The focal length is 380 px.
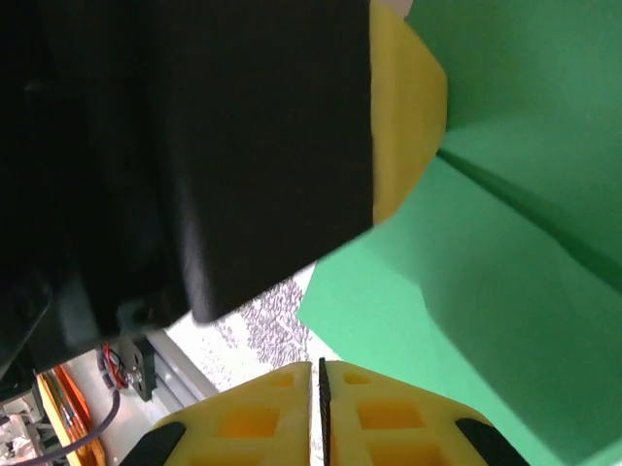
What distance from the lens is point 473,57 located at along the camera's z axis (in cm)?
8.4

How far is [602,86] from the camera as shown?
0.232 ft

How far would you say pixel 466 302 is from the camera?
0.339ft

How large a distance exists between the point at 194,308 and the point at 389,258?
0.230 ft

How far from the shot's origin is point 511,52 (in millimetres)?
79

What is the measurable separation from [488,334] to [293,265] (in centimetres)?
6.8

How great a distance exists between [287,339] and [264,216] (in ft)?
0.401

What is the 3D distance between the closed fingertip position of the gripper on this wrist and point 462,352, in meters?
0.044

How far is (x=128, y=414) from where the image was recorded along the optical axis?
1.410 feet

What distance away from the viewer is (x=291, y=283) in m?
0.154

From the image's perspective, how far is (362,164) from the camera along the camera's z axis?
62 mm

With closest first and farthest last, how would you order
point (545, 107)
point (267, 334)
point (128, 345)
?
point (545, 107)
point (267, 334)
point (128, 345)

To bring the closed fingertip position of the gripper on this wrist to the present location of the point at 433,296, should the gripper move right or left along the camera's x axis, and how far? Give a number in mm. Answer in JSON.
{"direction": "right", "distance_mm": 34}

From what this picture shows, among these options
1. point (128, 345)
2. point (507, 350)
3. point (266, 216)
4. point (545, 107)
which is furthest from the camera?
point (128, 345)

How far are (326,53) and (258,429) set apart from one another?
0.212 ft

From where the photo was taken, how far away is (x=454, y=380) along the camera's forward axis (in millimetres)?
113

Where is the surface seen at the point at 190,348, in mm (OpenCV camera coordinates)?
(-80, 75, 247)

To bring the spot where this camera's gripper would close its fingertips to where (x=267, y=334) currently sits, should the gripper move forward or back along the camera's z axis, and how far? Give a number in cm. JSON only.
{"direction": "forward", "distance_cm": 8.4}

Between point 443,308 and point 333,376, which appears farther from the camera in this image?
point 443,308

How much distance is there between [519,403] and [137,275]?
10.1 cm

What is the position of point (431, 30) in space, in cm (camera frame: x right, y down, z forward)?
(2.8, -4.7, 8.8)

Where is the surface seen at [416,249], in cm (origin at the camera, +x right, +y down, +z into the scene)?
(2.9, 0.5, 10.9)

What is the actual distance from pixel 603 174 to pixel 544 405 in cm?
6.0

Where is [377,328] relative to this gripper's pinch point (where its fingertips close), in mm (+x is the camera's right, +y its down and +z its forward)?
(20, -3, 35)

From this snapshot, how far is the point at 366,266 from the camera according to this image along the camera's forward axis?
124mm

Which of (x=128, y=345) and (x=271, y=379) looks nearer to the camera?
(x=271, y=379)

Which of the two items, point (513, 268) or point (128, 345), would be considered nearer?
point (513, 268)
